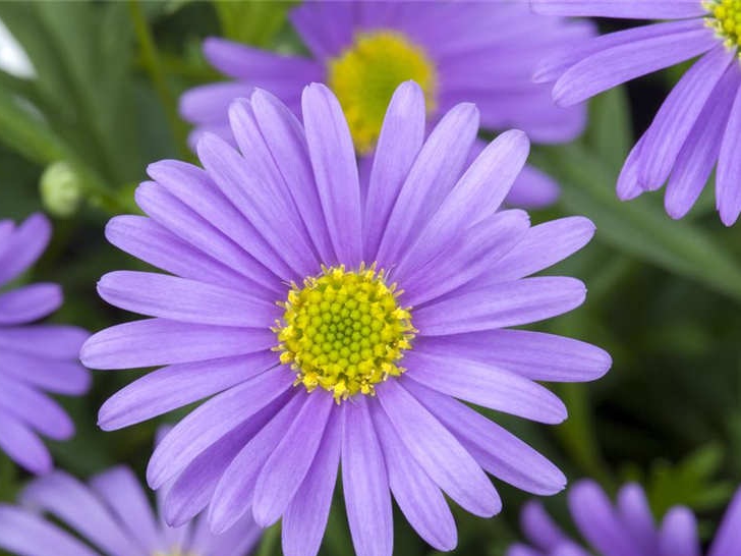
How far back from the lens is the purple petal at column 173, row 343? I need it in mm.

Around 102 millimeters.

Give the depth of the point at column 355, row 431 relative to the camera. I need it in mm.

Around 107 millimeters.

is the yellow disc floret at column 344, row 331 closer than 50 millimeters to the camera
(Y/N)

N.

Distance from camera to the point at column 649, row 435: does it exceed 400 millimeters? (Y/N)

N.

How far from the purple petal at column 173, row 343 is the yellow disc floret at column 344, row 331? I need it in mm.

They're about 13 millimeters apart.

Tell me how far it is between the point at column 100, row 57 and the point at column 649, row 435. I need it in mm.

Somewhere around 59 millimeters.

